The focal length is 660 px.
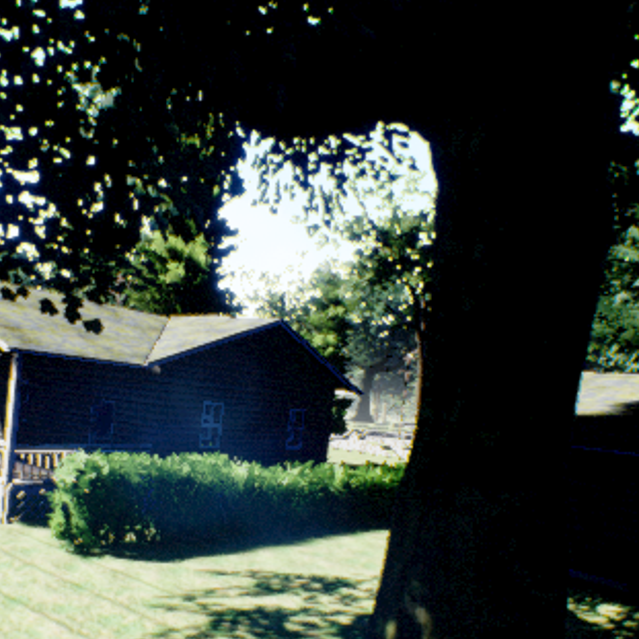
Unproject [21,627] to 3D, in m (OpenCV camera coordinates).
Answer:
(-4.57, 4.71, 8.93)

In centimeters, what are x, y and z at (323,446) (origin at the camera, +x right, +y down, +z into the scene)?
(4, 541, 2759)

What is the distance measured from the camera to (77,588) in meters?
11.1

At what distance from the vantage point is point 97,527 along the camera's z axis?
45.0 ft

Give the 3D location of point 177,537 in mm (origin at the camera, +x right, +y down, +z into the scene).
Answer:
(-3599, 5496, 15686)

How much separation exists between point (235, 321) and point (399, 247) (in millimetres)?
29948

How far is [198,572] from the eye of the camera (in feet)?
44.0

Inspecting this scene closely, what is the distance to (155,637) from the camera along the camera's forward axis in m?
9.40

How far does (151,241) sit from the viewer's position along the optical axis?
3806cm

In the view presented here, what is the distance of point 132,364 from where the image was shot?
59.2 feet

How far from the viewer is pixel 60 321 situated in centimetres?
1890

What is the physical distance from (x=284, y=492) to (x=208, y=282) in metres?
21.0

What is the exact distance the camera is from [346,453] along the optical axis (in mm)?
53768

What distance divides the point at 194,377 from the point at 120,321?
366cm

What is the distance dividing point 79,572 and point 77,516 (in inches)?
59.4

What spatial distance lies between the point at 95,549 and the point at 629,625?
1161cm

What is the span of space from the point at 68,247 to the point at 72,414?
52.7 ft

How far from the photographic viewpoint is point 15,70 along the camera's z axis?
330 inches
